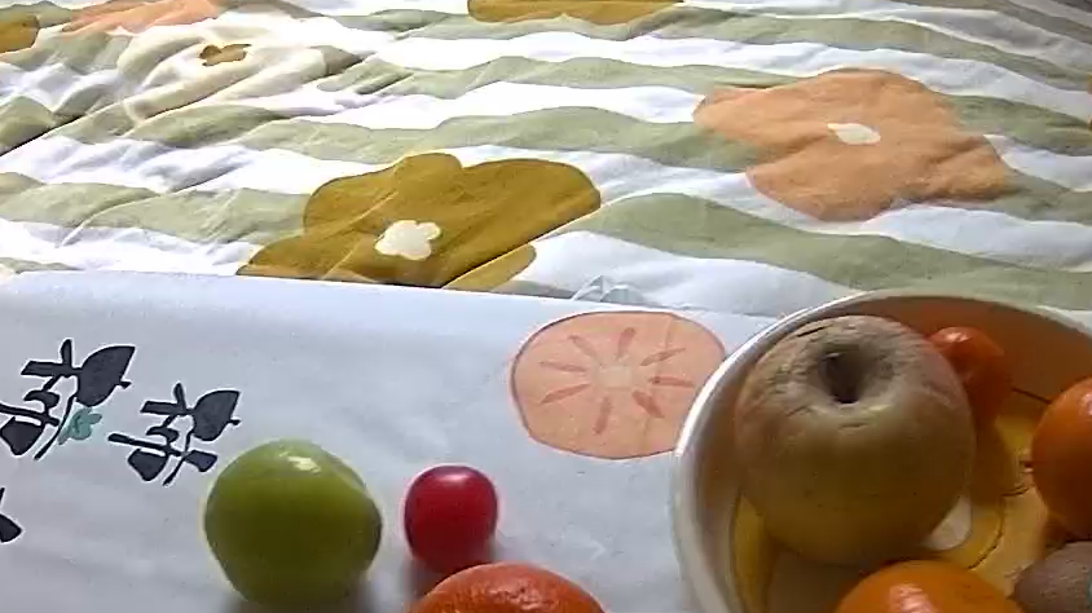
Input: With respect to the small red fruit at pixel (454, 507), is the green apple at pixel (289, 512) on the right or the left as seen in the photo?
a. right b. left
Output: b. left
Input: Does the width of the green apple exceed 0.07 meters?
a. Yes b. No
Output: b. No
